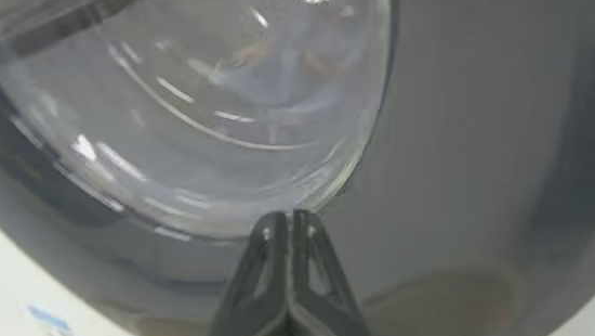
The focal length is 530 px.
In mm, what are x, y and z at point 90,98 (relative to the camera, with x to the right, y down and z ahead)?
(-143, -48, 365)

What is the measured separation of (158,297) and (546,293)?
0.802 feet

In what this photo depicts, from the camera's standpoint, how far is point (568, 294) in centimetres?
18.1

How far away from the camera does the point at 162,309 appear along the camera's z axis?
349 millimetres

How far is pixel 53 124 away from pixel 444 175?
0.959ft

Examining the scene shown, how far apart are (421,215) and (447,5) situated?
0.081 m

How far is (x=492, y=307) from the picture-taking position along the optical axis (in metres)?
0.198

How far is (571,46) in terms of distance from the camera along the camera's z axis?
139 mm

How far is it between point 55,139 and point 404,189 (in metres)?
0.273

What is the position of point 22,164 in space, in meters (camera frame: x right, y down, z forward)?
(-0.194, -0.003, 0.372)

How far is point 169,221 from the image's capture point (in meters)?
0.355

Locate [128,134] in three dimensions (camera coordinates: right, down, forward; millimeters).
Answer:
(-118, -23, 368)

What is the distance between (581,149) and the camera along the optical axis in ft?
0.498

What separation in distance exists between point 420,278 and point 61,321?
0.467 m

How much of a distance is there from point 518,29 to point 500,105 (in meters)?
0.024

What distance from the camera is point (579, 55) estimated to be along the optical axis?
0.457 feet

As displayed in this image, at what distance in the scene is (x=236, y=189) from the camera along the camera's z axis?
1.103 ft

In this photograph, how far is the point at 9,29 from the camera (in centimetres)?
34.8
